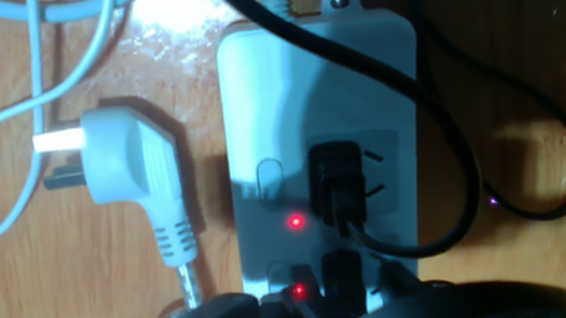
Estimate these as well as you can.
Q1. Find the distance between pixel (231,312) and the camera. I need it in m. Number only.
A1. 0.129

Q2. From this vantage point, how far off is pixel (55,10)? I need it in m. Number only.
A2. 0.197

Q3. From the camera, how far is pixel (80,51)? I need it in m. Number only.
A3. 0.217

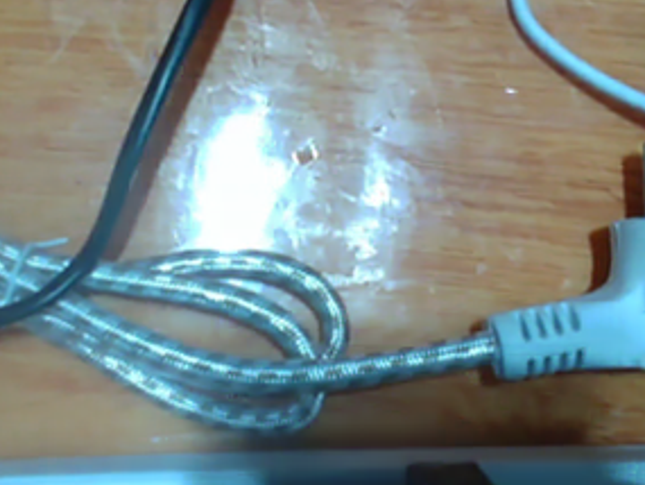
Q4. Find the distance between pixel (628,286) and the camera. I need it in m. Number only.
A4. 0.225

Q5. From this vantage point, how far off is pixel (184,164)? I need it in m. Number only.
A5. 0.246

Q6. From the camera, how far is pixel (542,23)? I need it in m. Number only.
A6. 0.252

